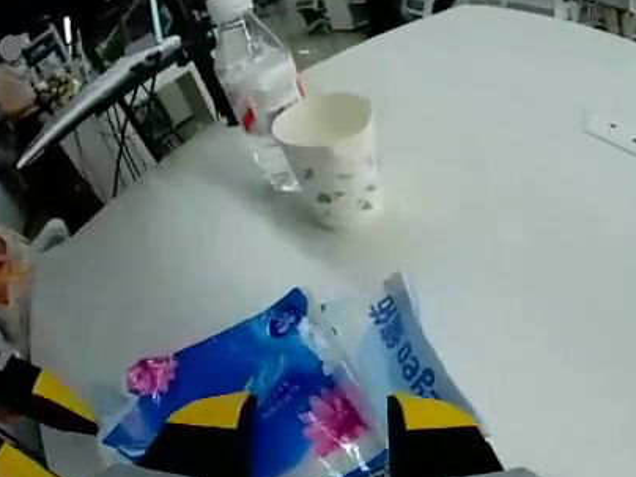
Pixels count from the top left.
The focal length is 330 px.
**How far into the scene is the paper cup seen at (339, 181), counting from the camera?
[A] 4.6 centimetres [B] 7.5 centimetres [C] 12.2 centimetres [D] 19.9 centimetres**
[D]

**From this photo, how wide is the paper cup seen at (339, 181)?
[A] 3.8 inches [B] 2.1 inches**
[B]

